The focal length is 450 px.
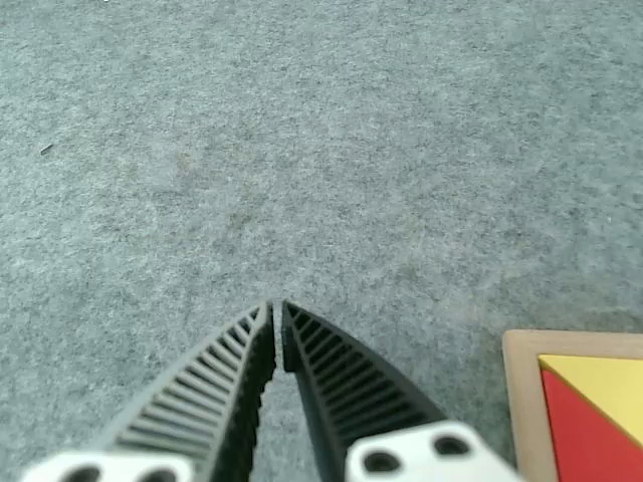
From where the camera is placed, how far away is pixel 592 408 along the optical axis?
0.157 metres

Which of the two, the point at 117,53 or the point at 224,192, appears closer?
the point at 224,192

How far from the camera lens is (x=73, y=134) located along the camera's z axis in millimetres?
273

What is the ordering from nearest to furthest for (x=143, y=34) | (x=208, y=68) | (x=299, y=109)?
1. (x=299, y=109)
2. (x=208, y=68)
3. (x=143, y=34)

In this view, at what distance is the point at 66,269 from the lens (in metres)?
0.221

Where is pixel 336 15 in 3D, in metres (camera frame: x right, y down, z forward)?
(0.010, -0.156, 0.311)

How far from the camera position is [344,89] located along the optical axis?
0.886 ft

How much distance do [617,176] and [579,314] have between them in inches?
3.13

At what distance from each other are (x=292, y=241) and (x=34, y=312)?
0.123 meters

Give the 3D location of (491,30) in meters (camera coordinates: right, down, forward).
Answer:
(0.107, -0.134, 0.286)

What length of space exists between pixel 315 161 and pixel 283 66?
8.4 centimetres

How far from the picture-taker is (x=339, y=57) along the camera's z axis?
0.939 ft

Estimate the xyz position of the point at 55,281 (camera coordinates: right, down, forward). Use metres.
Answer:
(-0.127, 0.018, 0.218)

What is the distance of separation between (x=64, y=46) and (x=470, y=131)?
28.7 cm

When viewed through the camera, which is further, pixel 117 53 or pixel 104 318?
pixel 117 53

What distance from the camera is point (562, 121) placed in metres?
0.240

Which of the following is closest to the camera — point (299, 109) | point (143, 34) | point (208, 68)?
point (299, 109)

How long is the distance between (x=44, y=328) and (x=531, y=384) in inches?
8.07

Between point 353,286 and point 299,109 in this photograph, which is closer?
point 353,286

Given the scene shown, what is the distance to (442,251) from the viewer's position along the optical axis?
0.206m

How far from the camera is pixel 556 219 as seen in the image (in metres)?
0.208

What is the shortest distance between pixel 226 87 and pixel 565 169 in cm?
19.7

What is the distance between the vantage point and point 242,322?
12.0cm
